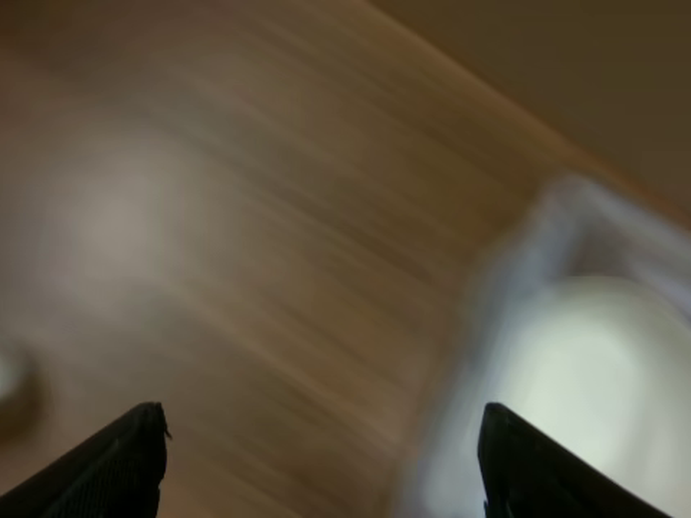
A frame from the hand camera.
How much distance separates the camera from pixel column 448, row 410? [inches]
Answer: 16.3 in
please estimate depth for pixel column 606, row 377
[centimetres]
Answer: 41.2 cm
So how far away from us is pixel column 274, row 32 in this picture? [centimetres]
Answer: 48.0 cm
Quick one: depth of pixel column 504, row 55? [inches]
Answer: 18.9 in
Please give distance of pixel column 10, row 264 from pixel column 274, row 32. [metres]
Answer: 0.331 m
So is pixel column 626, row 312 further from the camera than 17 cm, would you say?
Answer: yes
